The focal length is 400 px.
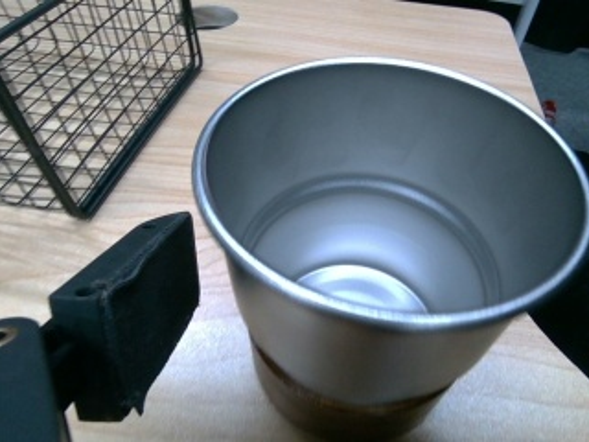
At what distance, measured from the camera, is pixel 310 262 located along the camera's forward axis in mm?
143

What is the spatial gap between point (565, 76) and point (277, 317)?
1.86 meters

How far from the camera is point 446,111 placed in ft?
0.34

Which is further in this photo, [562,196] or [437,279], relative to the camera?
[437,279]

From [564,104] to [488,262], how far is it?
159.1cm

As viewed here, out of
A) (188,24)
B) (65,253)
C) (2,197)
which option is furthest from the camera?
(188,24)

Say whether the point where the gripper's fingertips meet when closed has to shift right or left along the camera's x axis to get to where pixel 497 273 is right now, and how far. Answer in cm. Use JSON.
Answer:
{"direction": "right", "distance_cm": 3.5}

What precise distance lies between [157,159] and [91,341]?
0.516 feet

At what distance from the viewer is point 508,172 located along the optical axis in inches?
3.77

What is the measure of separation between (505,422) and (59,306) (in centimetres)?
12.8

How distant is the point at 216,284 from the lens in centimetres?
15.8

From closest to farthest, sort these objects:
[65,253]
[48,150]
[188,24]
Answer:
1. [65,253]
2. [48,150]
3. [188,24]

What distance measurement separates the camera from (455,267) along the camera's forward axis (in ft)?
0.40

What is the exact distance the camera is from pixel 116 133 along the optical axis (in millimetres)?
218

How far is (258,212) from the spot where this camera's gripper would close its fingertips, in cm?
3.0

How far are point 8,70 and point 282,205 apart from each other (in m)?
0.24

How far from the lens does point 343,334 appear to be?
60 millimetres

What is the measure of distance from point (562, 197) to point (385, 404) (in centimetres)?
5.7

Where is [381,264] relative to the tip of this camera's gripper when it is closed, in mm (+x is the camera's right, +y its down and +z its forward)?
(13, 9, 31)

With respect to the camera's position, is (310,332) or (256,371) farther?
(256,371)

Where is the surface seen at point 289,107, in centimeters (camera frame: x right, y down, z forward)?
(-0.1, -2.9, 10.4)

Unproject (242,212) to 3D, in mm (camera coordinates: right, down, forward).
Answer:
(-13, -2, 106)

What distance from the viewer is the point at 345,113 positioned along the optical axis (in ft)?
0.36

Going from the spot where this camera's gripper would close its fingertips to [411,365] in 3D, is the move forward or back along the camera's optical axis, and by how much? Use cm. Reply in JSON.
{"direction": "back", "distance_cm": 4.6}

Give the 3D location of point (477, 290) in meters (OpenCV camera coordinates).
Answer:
(0.053, 0.020, 0.111)

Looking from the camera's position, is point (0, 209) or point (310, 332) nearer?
point (310, 332)

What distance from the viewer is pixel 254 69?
27.0 cm
